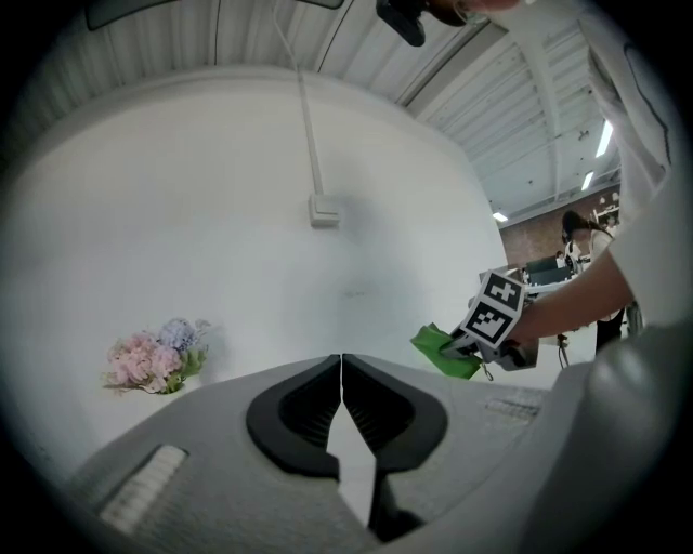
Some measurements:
Could you estimate how far pixel (470, 234) is from the camera?
~37.0 inches
what is distance of pixel (305, 180) to the camera
~19.6 inches
From this vantage point, how far off is pixel (298, 365)?
~3.5 inches
What's the depth to pixel (453, 388)?
~2.3 inches
distance camera pixel (221, 223)
~14.7 inches
depth of pixel (331, 248)
~19.4 inches
Range to pixel (392, 190)?
~26.1 inches
Length of the straight line joining pixel (221, 223) and pixel (392, 190)?
~26.2 inches
